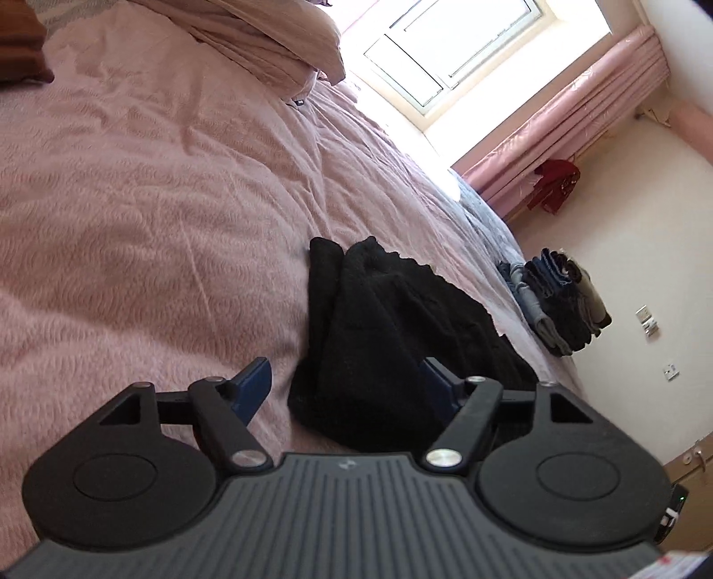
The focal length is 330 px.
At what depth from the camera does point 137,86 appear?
0.262 metres

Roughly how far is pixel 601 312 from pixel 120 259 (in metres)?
1.101

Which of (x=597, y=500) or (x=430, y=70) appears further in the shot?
(x=430, y=70)

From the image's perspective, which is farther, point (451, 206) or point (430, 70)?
point (430, 70)

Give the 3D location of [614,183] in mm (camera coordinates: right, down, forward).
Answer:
(1875, -729, 1707)

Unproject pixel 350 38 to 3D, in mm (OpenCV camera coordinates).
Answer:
(20, -1772, 1904)

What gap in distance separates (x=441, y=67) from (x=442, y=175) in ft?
5.420

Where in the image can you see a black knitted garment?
[388, 339]

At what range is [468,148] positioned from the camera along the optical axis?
1976 mm

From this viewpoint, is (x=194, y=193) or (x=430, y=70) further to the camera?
(x=430, y=70)

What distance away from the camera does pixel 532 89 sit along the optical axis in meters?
1.674

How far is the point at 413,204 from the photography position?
2.009 ft

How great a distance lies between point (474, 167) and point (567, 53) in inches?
48.21

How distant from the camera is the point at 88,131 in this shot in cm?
18.3

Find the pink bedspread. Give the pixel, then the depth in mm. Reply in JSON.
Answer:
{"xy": [156, 214], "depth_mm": 173}

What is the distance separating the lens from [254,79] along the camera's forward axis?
0.485 m

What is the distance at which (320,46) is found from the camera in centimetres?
50.6

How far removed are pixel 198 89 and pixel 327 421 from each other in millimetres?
407

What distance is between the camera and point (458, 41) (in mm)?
1928
